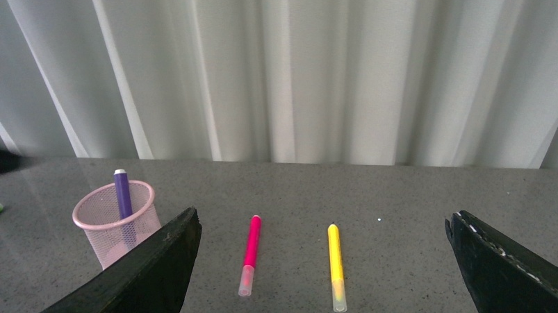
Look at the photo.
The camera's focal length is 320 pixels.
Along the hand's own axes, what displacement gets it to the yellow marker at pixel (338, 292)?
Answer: 1.8 inches to the right, then 10.3 inches down, then 6.5 inches forward
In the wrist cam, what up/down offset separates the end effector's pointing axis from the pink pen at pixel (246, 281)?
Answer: 10.5 inches down
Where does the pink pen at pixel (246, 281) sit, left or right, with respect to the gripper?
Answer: left
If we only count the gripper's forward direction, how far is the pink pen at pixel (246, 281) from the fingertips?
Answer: approximately 7.2 inches
